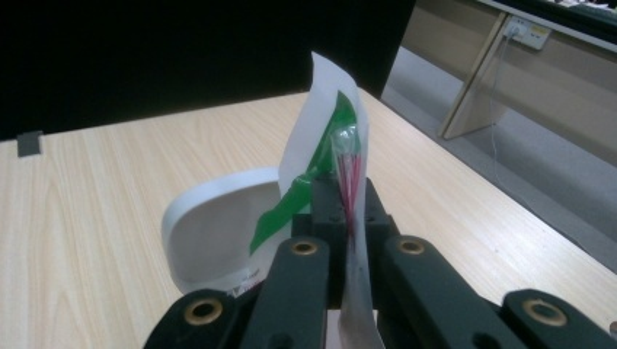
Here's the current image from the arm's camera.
Work out how far point [443, 29] is from the lid near [216, 234]. A rough figure will do. Don't use digits.
One thousand seven hundred thirty-nine millimetres
How far does the camera sit from the lid near [216, 234]? A rough figure will do. Don't use digits.
One hundred forty-nine millimetres
Which of point [48, 90] and point [278, 86] is the camera farther from?
Point [278, 86]
Tell me the distance from the viewpoint to point [425, 45]. A rough figure will do. Don't use digits.
One thousand six hundred fifty-four millimetres
camera to point [202, 202] distance pls
A rough figure will do. Don't use digits.
One hundred thirty-one millimetres
